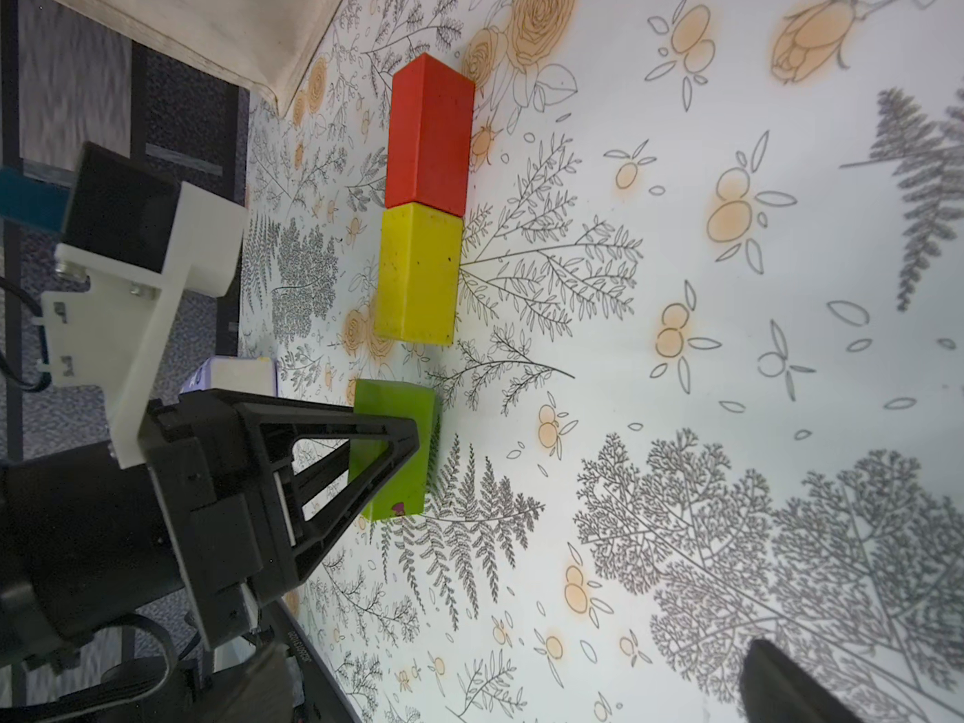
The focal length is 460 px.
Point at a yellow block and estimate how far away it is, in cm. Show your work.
Pixel: (423, 234)
Edge pixels: (379, 269), (458, 276)
Size in the image = sqrt((458 - 379)^2 + (276 - 269)^2) = 79 px
Actual size: about 3.9 cm
Distance = focal length * actual size / size in the image = 460 * 3.9 / 79 = 22.7 cm
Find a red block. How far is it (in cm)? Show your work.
Pixel: (432, 93)
Edge pixels: (389, 132), (470, 137)
Size in the image = sqrt((470 - 389)^2 + (137 - 132)^2) = 81 px
Actual size: about 3.9 cm
Distance = focal length * actual size / size in the image = 460 * 3.9 / 81 = 22.1 cm
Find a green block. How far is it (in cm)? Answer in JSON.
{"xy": [381, 397], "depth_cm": 21.8}
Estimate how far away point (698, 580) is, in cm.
14.5
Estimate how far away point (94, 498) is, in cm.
14.5
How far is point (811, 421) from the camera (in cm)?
12.3
